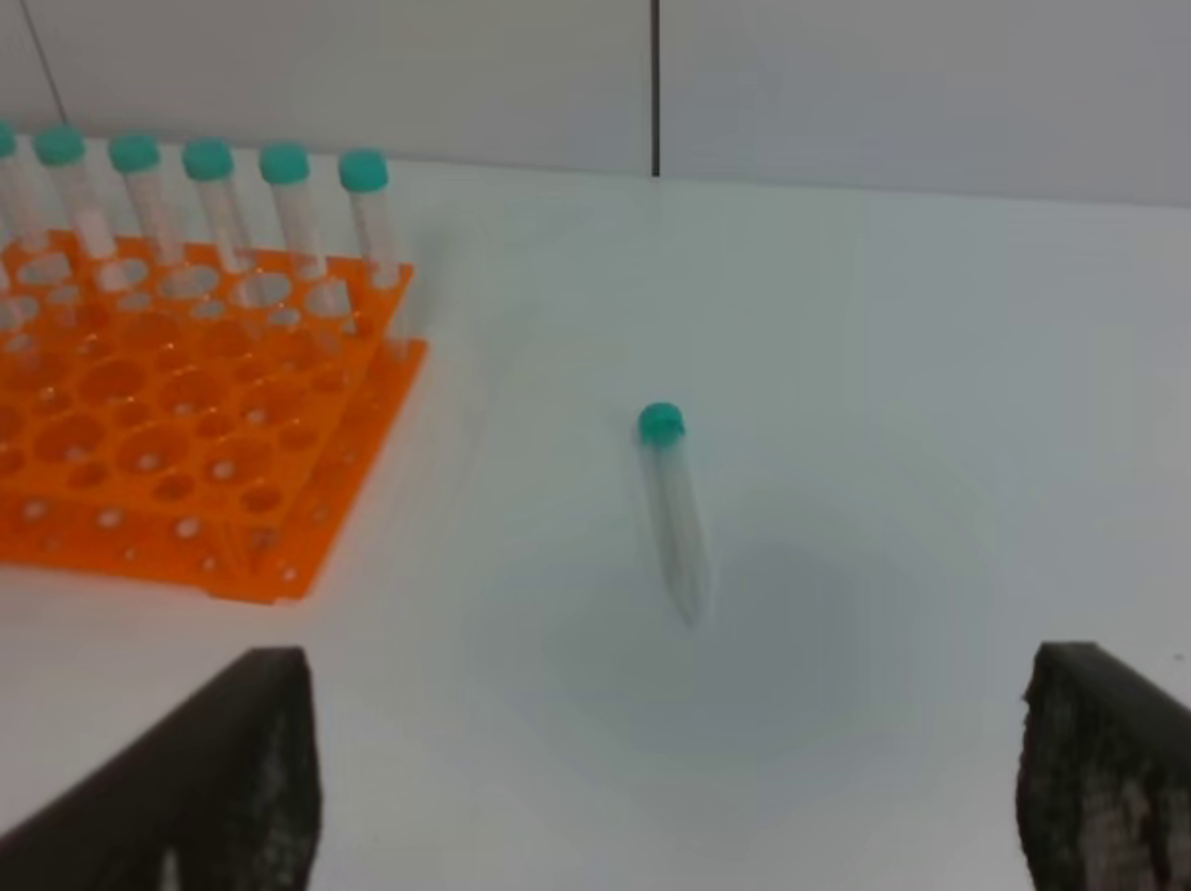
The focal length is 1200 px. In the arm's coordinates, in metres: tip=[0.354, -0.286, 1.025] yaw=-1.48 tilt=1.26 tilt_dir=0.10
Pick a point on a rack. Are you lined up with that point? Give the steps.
Rack: at (188, 449)
Going straight down, the gripper lands: below the image
Offset right in the image ≈ -0.175 m
Offset up in the image ≈ 0.288 m
Image right, in the arm's axes = (cos(yaw), sin(yaw)) = (cos(-1.48), sin(-1.48)) = (0.091, -0.996)
Image up, in the arm's axes = (-sin(yaw), cos(yaw)) = (0.996, 0.091)
Move = offset right × image right + offset up × image up = -0.175 × (0.091, -0.996) + 0.288 × (0.996, 0.091) = (0.271, 0.201) m
Goal = tip + move = (0.354, -0.286) + (0.271, 0.201) = (0.625, -0.085) m
Distance to move = √(0.271² + 0.201²) = 0.337 m
Lined up (within 0.02 m)? 0.337 ≥ 0.02, so no
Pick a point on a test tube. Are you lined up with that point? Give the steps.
Test tube: at (674, 510)
Going straight down, the gripper lands: below the image
Offset right in the image ≈ 0.020 m
Offset up in the image ≈ 0.292 m
Image right, in the arm's axes = (cos(yaw), sin(yaw)) = (cos(-1.48), sin(-1.48)) = (0.091, -0.996)
Image up, in the arm's axes = (-sin(yaw), cos(yaw)) = (0.996, 0.091)
Move = offset right × image right + offset up × image up = 0.020 × (0.091, -0.996) + 0.292 × (0.996, 0.091) = (0.293, 0.007) m
Goal = tip + move = (0.354, -0.286) + (0.293, 0.007) = (0.647, -0.279) m
Distance to move = √(0.293² + 0.007²) = 0.293 m
Lined up (within 0.02 m)? 0.293 ≥ 0.02, so no
